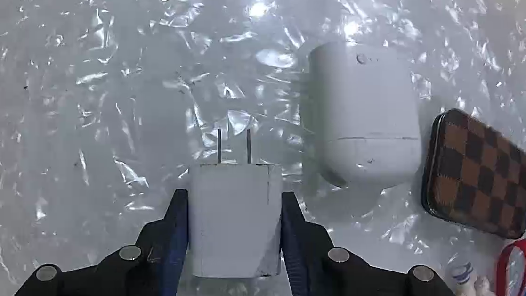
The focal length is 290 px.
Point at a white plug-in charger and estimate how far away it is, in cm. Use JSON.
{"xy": [235, 200], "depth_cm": 10.9}
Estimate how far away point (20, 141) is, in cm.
13.3
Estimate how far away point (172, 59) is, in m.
0.146
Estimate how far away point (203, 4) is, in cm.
15.4
